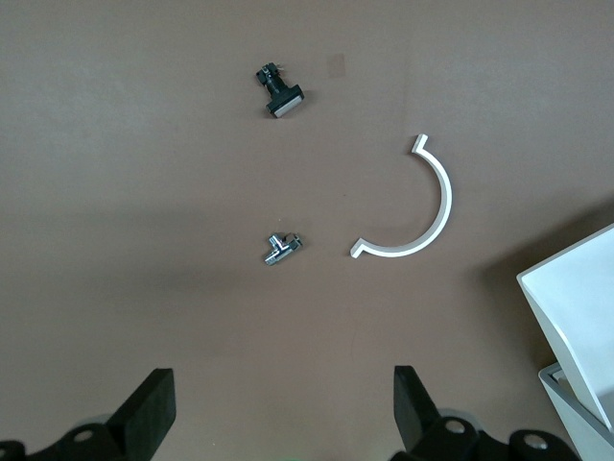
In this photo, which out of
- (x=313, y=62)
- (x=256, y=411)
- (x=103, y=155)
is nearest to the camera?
(x=313, y=62)

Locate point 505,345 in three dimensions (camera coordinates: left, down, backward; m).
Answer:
(-0.309, 0.175, -0.584)

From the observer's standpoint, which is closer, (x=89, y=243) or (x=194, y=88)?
(x=194, y=88)

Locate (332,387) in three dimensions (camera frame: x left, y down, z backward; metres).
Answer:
(-0.037, 0.250, -0.608)

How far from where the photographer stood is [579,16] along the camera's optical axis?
47.7cm

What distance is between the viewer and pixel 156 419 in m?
0.133

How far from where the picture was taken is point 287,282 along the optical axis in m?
0.567

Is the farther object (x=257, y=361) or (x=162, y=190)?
(x=257, y=361)

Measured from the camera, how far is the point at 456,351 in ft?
1.931

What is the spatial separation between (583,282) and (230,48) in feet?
1.864

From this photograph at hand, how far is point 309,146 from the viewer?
521 millimetres

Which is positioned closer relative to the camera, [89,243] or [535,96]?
[535,96]

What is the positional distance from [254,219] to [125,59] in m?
0.278

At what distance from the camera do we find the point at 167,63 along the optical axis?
49.9cm

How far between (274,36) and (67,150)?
33.5 cm

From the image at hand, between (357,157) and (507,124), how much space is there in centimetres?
21.0

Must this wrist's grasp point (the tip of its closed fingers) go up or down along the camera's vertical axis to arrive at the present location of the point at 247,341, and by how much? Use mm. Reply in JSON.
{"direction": "down", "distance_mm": 107}

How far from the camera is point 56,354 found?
0.603 m

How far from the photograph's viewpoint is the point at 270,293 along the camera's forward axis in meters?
0.572

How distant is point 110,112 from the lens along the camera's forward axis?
0.515 meters

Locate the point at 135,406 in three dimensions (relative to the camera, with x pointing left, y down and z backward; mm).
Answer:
(57, 56, -120)

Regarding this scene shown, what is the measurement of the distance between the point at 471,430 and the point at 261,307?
494 mm

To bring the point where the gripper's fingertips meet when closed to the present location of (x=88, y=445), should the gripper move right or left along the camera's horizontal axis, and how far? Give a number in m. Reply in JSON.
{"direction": "left", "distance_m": 0.049}

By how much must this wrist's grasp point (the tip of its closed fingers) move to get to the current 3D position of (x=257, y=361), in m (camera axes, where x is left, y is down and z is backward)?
(0.074, 0.142, -0.434)

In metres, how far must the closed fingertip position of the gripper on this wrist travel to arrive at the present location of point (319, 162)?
0.397

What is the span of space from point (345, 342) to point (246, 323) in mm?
160

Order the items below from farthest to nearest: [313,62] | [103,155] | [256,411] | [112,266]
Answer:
[256,411] > [112,266] > [103,155] > [313,62]
